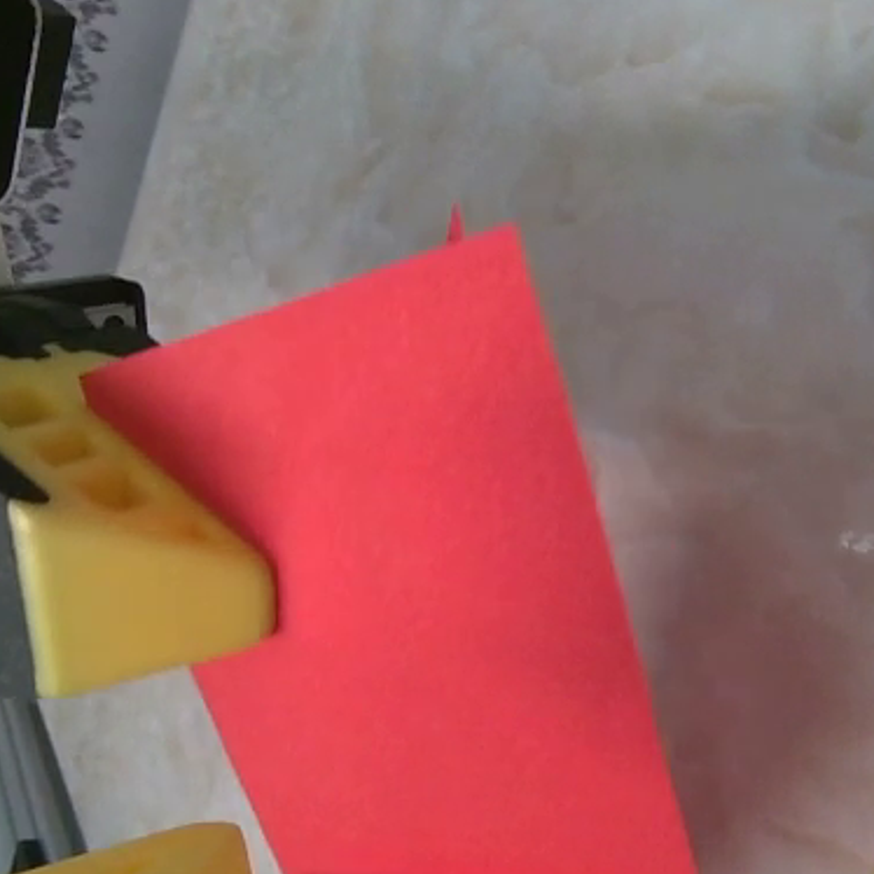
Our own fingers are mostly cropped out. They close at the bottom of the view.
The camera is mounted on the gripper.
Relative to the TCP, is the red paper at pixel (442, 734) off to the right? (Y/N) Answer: N.
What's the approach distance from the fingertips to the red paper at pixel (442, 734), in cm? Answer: 3.6 cm.
